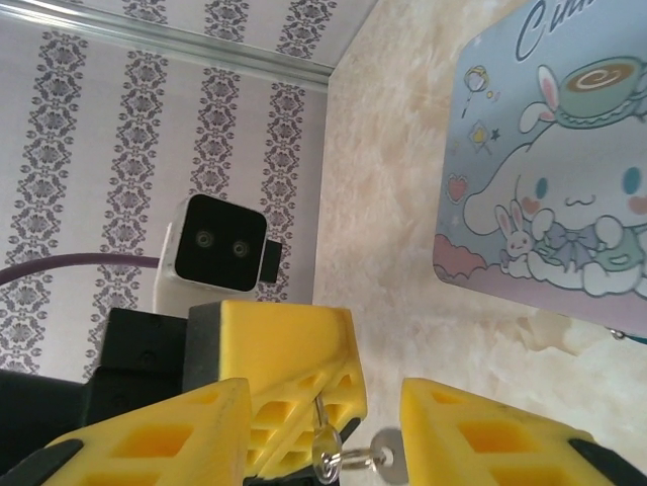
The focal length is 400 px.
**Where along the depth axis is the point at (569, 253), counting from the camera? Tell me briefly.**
Somewhere near 14.0 centimetres.

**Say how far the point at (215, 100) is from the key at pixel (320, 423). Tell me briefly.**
Somewhere around 76.1 centimetres.

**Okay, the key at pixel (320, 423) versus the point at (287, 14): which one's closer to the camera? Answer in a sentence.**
The key at pixel (320, 423) is closest.

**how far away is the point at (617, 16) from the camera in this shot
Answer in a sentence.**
That's 13.1 centimetres.

